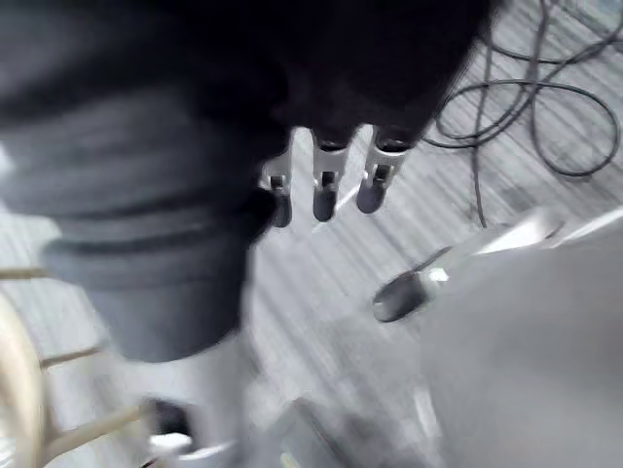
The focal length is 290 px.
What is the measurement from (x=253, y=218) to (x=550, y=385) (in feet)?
0.408

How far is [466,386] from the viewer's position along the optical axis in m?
0.139

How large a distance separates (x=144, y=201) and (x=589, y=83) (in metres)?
0.672

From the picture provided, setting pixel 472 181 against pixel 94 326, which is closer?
pixel 472 181

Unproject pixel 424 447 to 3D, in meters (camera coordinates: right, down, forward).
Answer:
(0.229, 0.380, 0.555)

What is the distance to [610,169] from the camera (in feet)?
1.459

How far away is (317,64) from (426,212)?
55.1cm

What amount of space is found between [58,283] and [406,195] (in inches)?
48.87

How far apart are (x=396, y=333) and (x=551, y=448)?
0.502 meters

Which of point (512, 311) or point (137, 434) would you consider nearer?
point (512, 311)

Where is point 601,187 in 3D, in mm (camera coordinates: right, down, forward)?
(463, -90, 451)

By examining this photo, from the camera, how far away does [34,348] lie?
42.4 centimetres

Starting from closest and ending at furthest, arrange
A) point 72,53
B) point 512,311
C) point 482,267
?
1. point 72,53
2. point 512,311
3. point 482,267

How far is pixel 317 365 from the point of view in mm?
647

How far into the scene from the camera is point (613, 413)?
8.7cm

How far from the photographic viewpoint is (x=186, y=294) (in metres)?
0.061

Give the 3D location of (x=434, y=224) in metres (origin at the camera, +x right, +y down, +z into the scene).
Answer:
(0.245, -0.039, 0.550)

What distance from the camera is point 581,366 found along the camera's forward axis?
103mm

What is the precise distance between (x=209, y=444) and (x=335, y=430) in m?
0.630

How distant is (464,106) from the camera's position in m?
0.529

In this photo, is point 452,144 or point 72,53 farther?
point 452,144

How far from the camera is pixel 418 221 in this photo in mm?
562

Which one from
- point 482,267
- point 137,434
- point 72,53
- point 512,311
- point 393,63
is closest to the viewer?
point 72,53
